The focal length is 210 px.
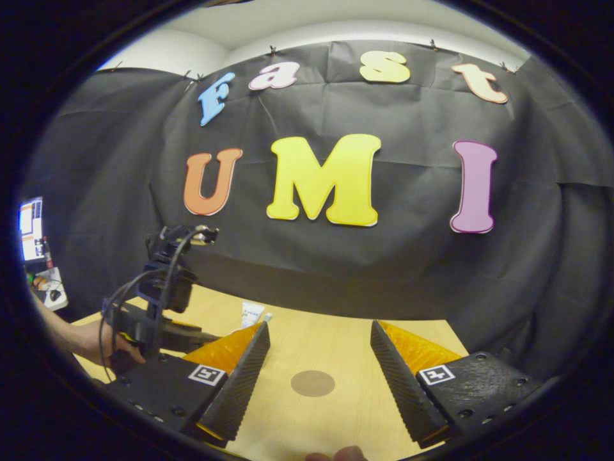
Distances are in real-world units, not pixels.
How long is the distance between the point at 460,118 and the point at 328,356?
89.6 centimetres

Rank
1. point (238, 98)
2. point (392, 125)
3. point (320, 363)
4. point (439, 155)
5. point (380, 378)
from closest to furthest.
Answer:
1. point (380, 378)
2. point (320, 363)
3. point (439, 155)
4. point (392, 125)
5. point (238, 98)

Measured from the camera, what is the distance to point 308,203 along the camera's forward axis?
611 mm

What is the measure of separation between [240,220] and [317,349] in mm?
518

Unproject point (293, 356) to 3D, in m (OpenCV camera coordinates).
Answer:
(-0.040, 0.344, 0.410)

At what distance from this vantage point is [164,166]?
846mm

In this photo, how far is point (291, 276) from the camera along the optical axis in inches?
24.31

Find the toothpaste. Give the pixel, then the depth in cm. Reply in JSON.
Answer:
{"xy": [251, 315], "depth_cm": 57.7}

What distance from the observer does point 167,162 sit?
0.840 meters

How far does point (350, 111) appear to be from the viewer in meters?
0.564

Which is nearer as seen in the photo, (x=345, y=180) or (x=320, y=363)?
(x=320, y=363)

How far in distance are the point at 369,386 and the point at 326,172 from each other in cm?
64.8

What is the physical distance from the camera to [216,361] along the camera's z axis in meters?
0.086

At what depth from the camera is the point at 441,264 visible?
1.577 ft

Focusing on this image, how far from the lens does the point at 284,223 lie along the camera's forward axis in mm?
632

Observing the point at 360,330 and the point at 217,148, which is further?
the point at 217,148

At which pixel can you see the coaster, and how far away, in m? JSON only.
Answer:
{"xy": [313, 382], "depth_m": 0.321}

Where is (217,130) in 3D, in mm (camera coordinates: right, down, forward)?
(-411, -504, 754)

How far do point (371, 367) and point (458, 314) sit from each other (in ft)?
1.223
